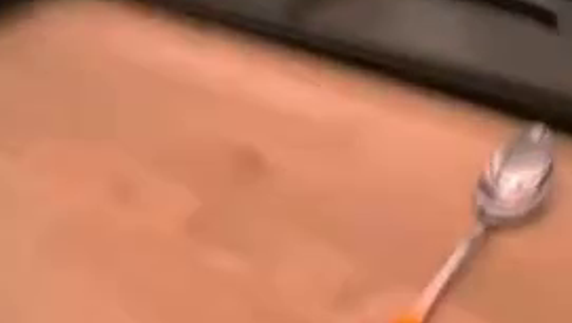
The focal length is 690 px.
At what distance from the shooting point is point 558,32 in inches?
81.34

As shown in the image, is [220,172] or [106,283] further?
[220,172]

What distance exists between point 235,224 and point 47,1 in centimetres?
41.2

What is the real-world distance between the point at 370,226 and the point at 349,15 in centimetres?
204.0

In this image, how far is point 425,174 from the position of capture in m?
0.423

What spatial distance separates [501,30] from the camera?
83.86 inches

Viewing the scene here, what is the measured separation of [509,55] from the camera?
6.570 ft

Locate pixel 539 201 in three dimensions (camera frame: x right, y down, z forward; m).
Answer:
(0.147, 0.023, 0.382)

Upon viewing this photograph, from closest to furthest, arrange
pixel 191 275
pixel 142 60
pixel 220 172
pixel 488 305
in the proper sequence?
pixel 488 305 < pixel 191 275 < pixel 220 172 < pixel 142 60

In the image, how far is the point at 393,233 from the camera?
1.265 ft

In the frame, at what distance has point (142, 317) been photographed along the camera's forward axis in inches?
14.60

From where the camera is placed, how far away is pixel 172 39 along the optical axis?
2.034 ft

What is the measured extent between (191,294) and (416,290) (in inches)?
4.83

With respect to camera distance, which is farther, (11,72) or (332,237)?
(11,72)

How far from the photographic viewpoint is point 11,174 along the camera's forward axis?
19.58 inches

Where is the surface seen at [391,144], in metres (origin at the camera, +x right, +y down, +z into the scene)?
(0.070, -0.011, 0.452)

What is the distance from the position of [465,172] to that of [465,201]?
0.028m
